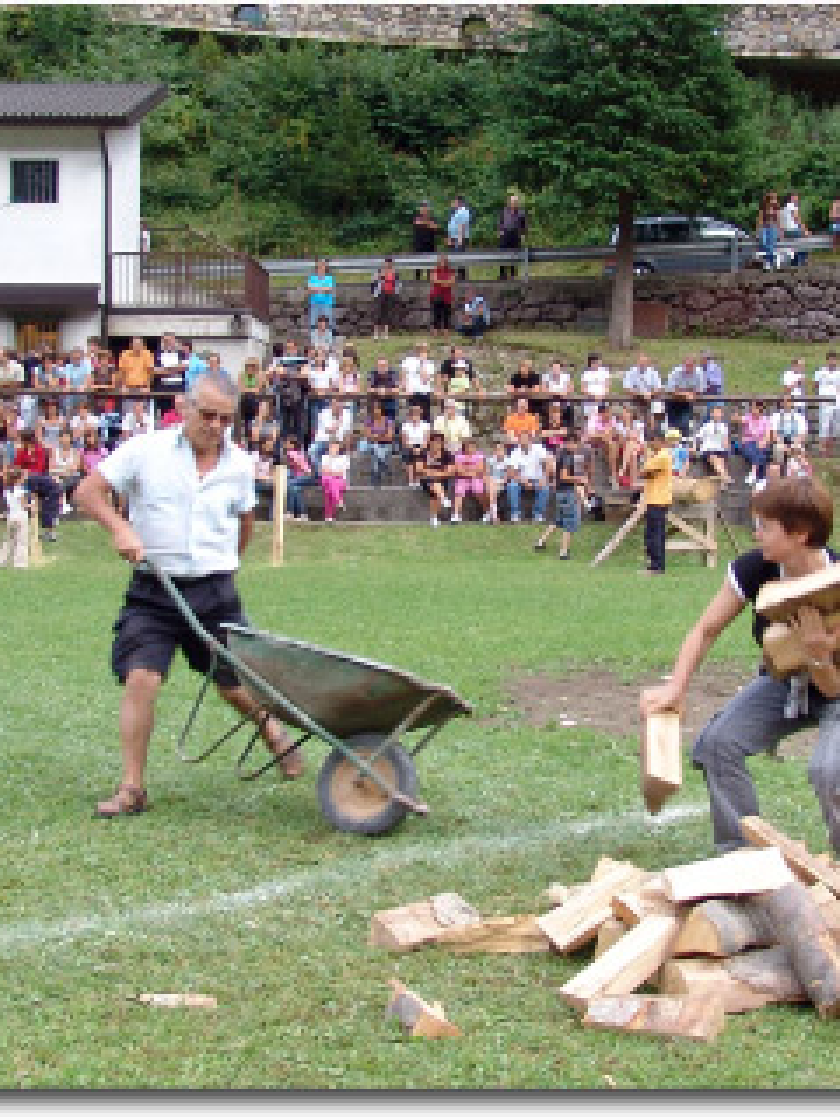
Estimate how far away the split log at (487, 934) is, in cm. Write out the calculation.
Endpoints: (437, 941), (546, 936)
Actual span ≈ 37.1 cm
Span in the image = sqrt((546 - 437)^2 + (941 - 936)^2) = 109 px
Focal length ≈ 1980 px
Depth = focal length * actual span / span in the image = 1980 * 37.1 / 109 = 673.9 cm
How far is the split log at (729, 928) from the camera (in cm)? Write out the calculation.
Endpoints: (674, 942), (773, 942)
Actual span ≈ 31.2 cm
Span in the image = 773 - 674 = 99 px
Depth = focal length * actual span / span in the image = 1980 * 31.2 / 99 = 624.0 cm
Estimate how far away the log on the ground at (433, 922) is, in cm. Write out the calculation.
Endpoints: (369, 939), (477, 908)
Actual span ≈ 38.3 cm
Span in the image = sqrt((477 - 369)^2 + (939 - 908)^2) = 112 px
Depth = focal length * actual span / span in the image = 1980 * 38.3 / 112 = 677.1 cm
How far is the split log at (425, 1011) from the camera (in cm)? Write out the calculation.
Endpoints: (388, 994), (459, 1035)
Actual span ≈ 24.4 cm
Span in the image = sqrt((459 - 388)^2 + (1035 - 994)^2) = 82 px
Depth = focal length * actual span / span in the image = 1980 * 24.4 / 82 = 589.2 cm
